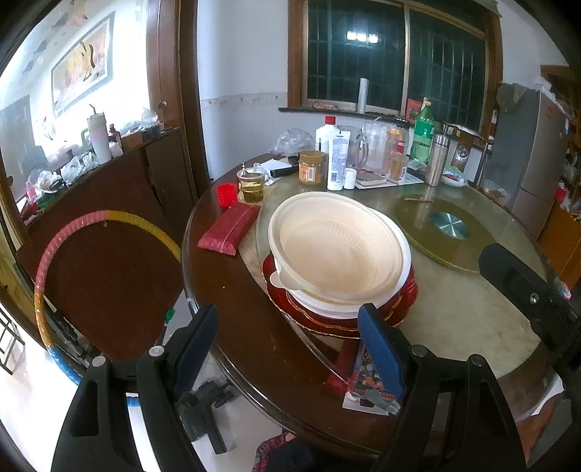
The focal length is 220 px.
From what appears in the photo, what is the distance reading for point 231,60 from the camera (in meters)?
1.265

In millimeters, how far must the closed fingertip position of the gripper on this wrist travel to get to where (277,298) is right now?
98

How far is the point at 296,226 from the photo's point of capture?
0.842 feet

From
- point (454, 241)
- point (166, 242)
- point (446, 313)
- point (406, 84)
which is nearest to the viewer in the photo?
point (446, 313)

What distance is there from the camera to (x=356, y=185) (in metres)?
0.569

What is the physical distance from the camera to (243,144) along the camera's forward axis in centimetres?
173.0

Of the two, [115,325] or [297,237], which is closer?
[297,237]

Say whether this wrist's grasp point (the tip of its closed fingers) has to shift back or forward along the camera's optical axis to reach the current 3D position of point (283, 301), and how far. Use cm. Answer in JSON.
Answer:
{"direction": "forward", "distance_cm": 9.3}

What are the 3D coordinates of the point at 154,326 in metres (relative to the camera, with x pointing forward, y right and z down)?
(0.973, -0.705, 0.431)

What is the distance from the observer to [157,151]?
1060 millimetres

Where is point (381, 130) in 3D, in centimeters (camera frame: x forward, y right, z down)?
(58.5, 28.8, -35.7)

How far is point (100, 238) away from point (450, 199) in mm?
1323

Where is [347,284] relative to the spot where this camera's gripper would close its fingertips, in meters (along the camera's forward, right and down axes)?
(0.089, 0.060, 0.006)

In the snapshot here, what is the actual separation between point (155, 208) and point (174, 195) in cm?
25.7

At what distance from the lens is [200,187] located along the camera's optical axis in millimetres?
1743

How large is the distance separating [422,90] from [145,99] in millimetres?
2128

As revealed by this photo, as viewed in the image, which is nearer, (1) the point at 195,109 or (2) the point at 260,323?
(2) the point at 260,323

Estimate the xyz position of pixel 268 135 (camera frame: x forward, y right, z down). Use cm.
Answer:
(165.5, -15.7, -88.4)

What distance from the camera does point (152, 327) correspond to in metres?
0.957

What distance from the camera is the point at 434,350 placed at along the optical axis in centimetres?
24.2

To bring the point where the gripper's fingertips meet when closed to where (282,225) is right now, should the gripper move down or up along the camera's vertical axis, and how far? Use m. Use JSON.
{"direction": "up", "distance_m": 0.055}

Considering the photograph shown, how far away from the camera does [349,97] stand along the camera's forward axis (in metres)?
1.486

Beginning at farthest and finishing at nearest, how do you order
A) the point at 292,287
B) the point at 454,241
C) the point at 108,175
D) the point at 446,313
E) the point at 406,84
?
the point at 406,84
the point at 108,175
the point at 454,241
the point at 446,313
the point at 292,287

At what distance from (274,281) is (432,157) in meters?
0.702

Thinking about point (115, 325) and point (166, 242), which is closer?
point (115, 325)

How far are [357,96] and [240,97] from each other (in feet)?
3.131

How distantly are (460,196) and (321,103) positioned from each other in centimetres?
133.9
